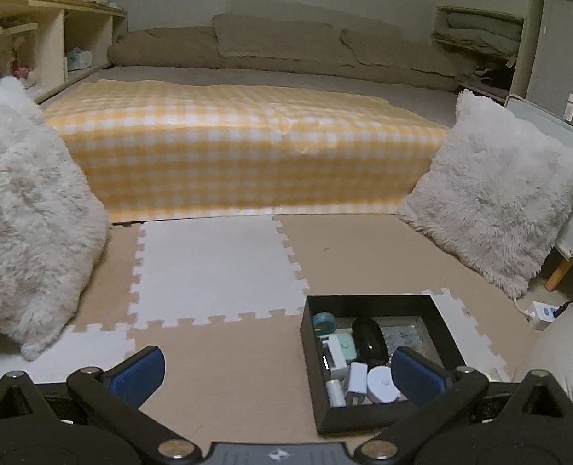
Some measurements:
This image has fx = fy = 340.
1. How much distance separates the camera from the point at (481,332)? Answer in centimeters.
52
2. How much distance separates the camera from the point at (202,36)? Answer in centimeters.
149
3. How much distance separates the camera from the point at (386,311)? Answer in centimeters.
49
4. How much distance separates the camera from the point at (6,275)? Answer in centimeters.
33
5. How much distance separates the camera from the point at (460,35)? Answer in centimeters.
170
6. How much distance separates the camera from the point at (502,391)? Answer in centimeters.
8
